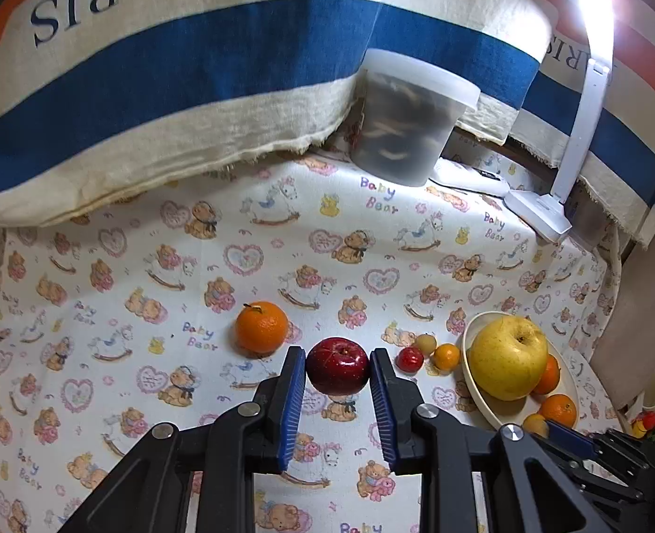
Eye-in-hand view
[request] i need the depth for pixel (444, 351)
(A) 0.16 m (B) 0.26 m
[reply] B
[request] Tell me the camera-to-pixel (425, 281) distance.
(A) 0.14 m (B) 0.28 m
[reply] B
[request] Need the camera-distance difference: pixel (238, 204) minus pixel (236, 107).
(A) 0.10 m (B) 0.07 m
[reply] B
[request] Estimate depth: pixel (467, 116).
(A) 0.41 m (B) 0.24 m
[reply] B
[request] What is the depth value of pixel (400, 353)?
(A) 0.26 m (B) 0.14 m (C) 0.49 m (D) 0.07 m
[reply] A
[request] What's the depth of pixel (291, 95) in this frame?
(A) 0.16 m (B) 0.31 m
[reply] A
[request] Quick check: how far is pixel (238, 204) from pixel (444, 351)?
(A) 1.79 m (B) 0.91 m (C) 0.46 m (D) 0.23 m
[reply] D
